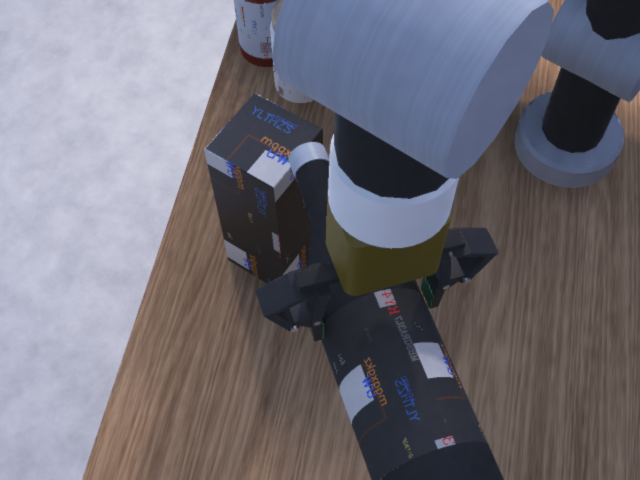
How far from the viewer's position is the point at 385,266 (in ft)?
1.590

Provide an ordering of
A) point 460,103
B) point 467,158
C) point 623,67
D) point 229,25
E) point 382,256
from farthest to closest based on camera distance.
point 229,25
point 623,67
point 382,256
point 467,158
point 460,103

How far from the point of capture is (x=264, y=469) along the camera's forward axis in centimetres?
76.3

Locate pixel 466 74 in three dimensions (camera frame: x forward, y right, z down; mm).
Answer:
(325, 56, -63)

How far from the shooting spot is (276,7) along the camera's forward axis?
2.896 ft

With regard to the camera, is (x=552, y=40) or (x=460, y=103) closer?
(x=460, y=103)

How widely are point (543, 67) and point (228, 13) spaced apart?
116.5cm

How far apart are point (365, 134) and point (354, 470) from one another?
45.3 centimetres

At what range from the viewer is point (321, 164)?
2.116 ft

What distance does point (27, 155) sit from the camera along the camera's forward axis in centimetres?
180.7

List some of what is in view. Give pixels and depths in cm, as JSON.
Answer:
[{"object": "bottle", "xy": [392, 366], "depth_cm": 52.9}]

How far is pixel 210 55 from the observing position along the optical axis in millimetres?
1938

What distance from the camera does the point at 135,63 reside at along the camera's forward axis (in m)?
1.929

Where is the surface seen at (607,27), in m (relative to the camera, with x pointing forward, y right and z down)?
(0.737, 0.248, -0.183)

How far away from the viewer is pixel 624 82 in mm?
754

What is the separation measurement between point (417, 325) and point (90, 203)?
4.318 ft

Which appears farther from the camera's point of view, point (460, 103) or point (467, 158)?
point (467, 158)

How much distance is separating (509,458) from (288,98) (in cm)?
45.1
